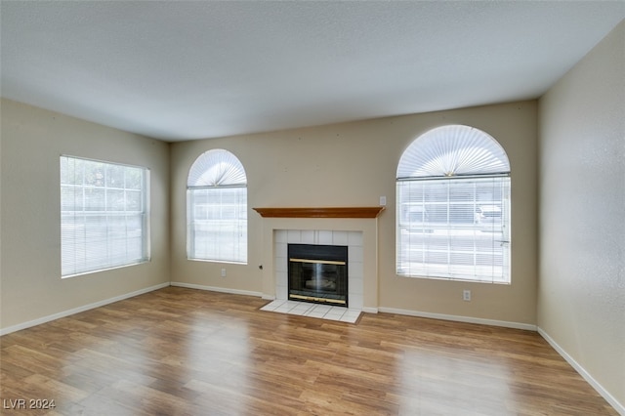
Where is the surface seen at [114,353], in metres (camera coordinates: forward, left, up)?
(2.71, 1.84, -1.35)

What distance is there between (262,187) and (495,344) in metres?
3.47

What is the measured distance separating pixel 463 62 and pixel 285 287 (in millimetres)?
3455

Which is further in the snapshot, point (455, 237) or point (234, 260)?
point (234, 260)

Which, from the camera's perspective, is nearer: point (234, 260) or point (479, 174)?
point (479, 174)

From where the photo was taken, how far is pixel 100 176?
410cm

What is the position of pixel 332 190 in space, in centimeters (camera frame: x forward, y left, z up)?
(407, -28, 24)

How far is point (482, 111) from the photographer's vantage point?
3.35 meters

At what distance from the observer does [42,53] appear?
2172mm

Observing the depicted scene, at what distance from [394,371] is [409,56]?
2.52 metres

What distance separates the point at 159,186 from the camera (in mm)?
4941

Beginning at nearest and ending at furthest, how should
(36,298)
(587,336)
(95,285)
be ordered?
(587,336) < (36,298) < (95,285)

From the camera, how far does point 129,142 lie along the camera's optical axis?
4.45m

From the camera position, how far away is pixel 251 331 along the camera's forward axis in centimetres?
318

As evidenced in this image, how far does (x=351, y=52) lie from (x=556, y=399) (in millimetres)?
2886

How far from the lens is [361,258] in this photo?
3.88 m

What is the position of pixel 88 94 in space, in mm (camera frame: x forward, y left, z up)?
(2965, 2279, 1157)

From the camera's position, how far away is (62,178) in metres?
3.66

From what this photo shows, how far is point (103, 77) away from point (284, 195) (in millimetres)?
2490

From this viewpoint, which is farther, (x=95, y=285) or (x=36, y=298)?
(x=95, y=285)

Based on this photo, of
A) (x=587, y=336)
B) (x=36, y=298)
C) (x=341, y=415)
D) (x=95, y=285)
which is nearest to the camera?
(x=341, y=415)

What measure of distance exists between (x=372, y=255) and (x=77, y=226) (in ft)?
12.7

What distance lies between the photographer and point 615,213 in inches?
76.9
